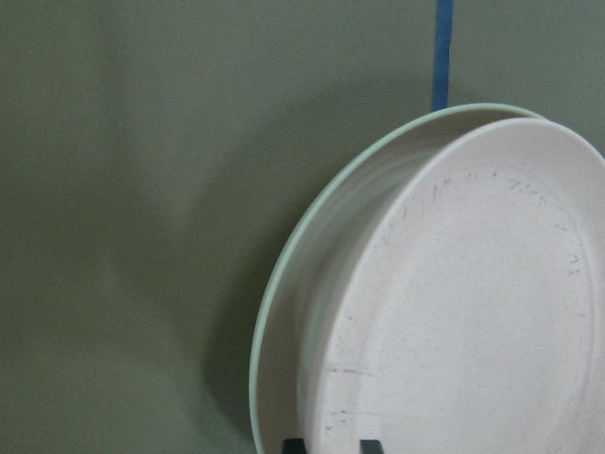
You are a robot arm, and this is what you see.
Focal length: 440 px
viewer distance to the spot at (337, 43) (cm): 18.8
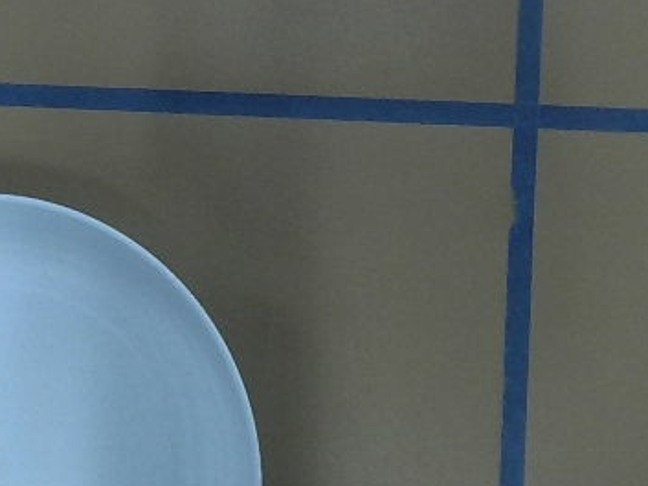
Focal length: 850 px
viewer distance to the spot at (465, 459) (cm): 36.4
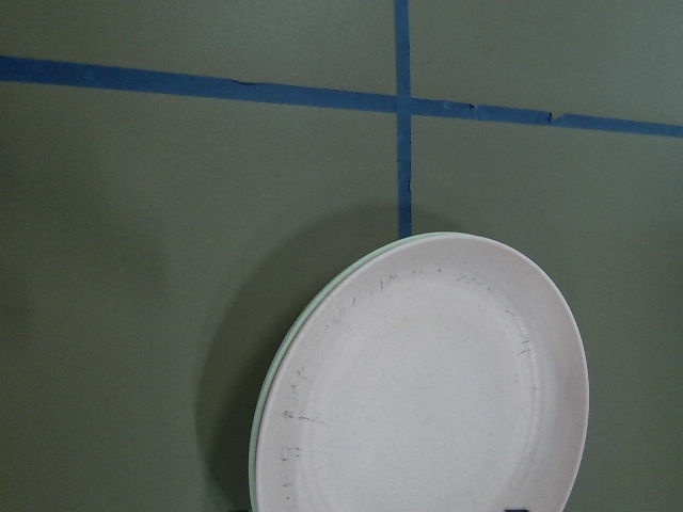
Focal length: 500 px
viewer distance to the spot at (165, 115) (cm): 23.5
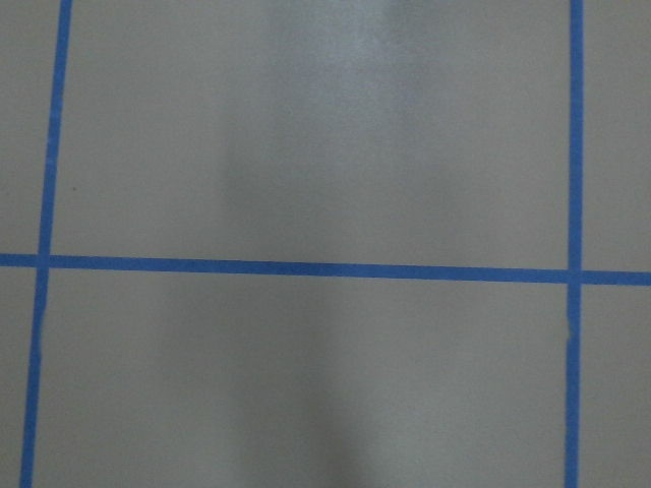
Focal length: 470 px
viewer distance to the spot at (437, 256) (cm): 35.3
